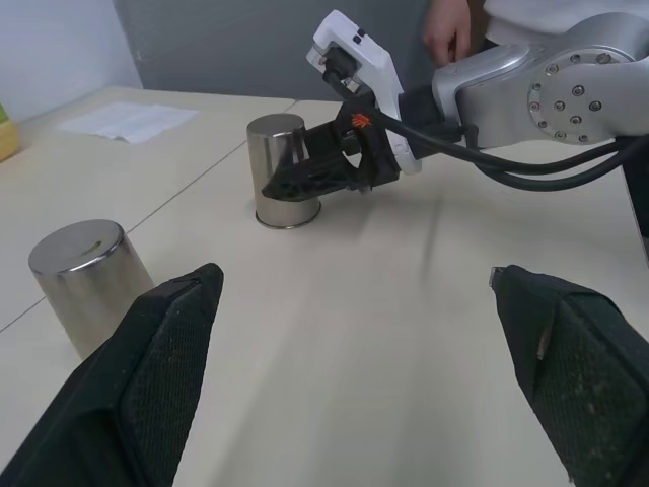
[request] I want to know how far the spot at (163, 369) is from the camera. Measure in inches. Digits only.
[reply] 2.7
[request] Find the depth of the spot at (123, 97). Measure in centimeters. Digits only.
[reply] 69.9
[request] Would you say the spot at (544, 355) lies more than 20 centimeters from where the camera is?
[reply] nope
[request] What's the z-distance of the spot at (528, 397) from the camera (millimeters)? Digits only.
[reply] 83
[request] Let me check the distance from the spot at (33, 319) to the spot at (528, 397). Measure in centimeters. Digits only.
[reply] 32.0
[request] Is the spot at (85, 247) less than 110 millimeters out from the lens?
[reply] nope
